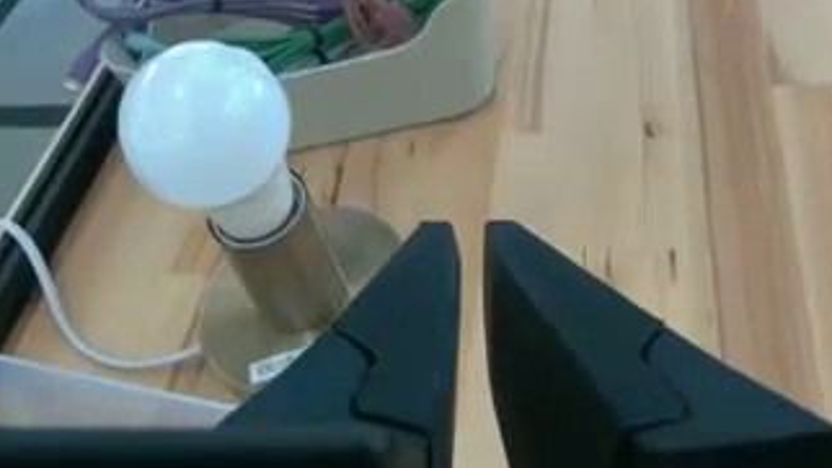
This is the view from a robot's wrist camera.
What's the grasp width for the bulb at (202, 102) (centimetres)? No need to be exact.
Roughly 5 cm.
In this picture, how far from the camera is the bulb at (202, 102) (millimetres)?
Roughly 271 mm.
